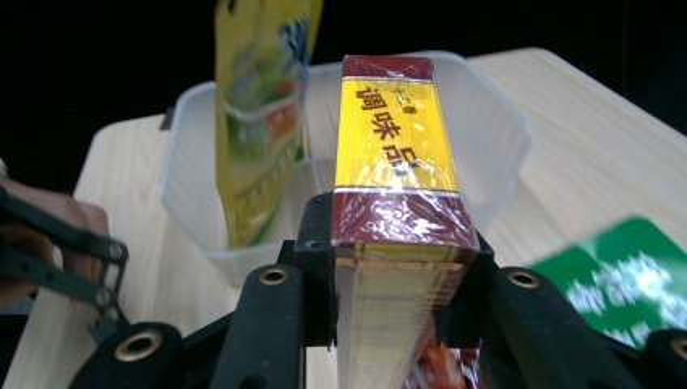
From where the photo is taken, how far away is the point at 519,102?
0.412 metres

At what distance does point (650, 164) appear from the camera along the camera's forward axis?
0.331 meters

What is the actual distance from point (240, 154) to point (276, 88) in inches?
1.65

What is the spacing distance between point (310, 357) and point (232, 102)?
0.162m

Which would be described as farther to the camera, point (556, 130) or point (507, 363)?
point (556, 130)

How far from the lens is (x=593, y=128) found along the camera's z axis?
1.220 feet

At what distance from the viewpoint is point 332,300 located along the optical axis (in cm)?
7.5

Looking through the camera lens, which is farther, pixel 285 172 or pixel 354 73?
pixel 285 172

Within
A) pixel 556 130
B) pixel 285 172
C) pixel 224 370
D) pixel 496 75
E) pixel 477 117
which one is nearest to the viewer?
pixel 224 370

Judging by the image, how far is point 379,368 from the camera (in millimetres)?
99

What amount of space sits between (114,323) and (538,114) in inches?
16.90

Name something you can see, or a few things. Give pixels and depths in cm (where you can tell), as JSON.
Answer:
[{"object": "upright yellow spouted pouch", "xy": [260, 104], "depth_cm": 18.2}, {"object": "box", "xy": [396, 174], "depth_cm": 7.1}, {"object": "clear plastic tub", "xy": [494, 138]}]

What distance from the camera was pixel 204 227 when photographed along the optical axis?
0.839 feet

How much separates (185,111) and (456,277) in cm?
26.2

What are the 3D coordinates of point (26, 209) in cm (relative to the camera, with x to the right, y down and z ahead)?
(-14.6, 0.7, 16.2)

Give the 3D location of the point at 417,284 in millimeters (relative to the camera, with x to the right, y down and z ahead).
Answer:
(14, 17, 68)

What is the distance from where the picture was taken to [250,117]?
0.177 meters

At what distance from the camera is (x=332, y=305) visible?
0.075 m
